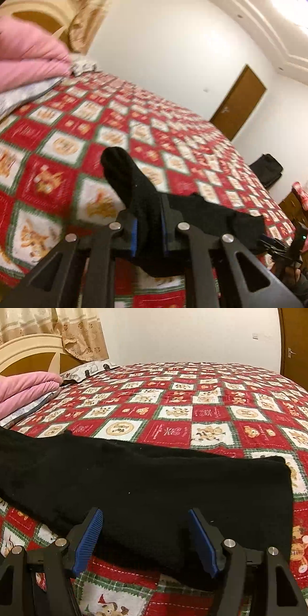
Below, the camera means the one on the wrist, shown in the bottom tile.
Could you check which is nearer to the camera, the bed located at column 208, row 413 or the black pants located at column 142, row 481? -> black pants
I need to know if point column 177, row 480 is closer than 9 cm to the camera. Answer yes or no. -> No.
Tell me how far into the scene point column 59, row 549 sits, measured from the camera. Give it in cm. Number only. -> 5.9
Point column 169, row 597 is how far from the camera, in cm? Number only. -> 10.4
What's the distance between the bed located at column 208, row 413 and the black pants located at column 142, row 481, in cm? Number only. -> 25.3
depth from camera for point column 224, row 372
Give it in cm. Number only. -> 78.0
